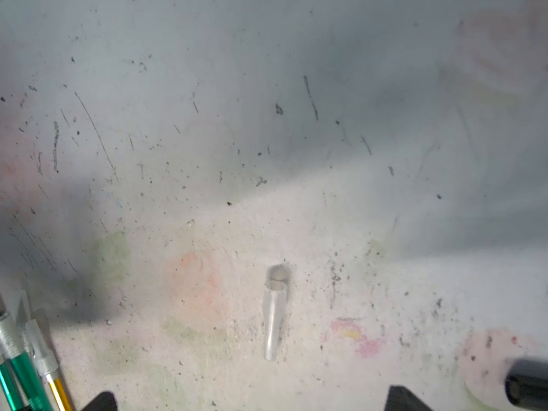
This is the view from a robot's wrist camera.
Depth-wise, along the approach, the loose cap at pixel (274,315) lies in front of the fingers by 0.062 m.
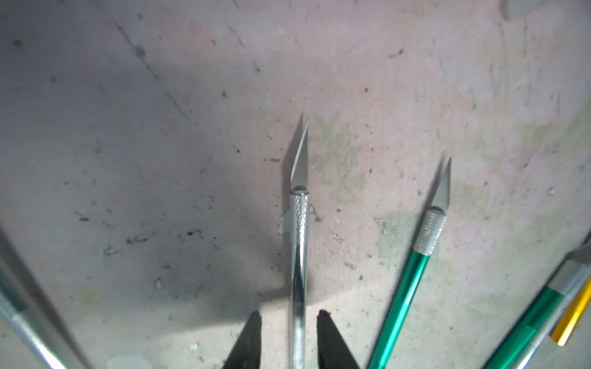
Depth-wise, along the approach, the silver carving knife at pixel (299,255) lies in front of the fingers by 0.007 m.
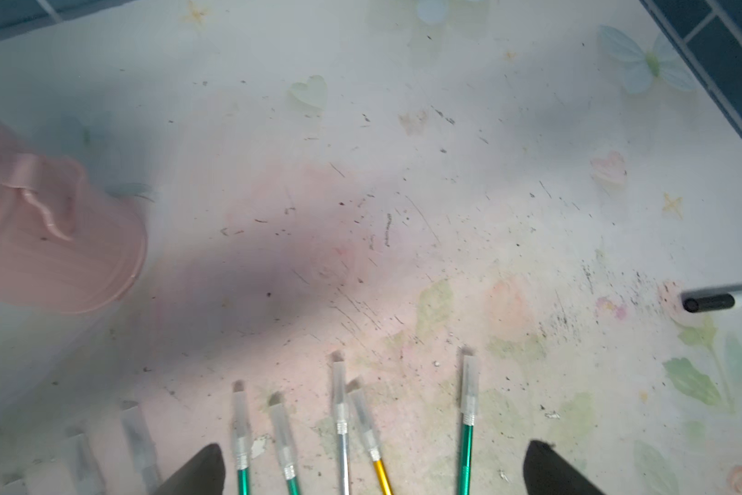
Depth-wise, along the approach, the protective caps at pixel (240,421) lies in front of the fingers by 0.089 m.
